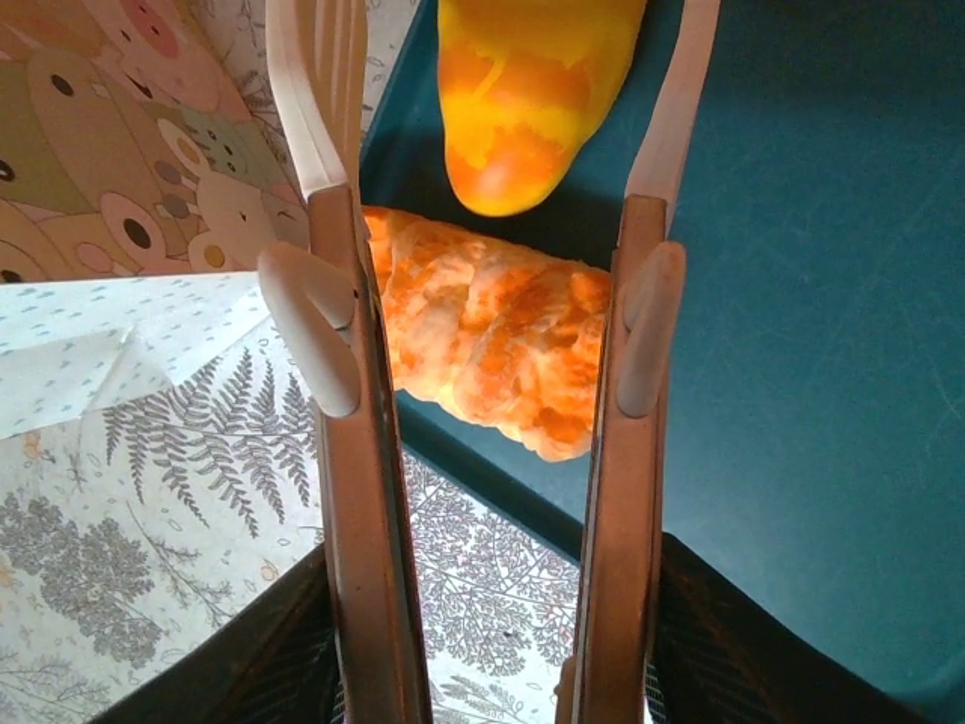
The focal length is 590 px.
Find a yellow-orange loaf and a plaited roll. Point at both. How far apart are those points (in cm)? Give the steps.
Yellow-orange loaf: pixel (520, 122), depth ~ 16.7 cm
Plaited roll: pixel (483, 355), depth ~ 16.8 cm
Difference in the image plane ~ 6.7 cm
Depth difference = 16.8 - 16.7 = 0.1 cm
Distance = sqrt(difference in the image plane**2 + depth difference**2) = sqrt(6.7**2 + 0.1**2) = 6.7 cm
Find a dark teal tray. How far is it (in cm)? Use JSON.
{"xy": [813, 300], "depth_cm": 18.1}
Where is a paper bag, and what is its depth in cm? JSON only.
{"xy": [91, 136], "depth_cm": 15.7}
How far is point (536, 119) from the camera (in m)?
0.167
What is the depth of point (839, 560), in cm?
19.3
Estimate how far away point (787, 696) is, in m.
0.052
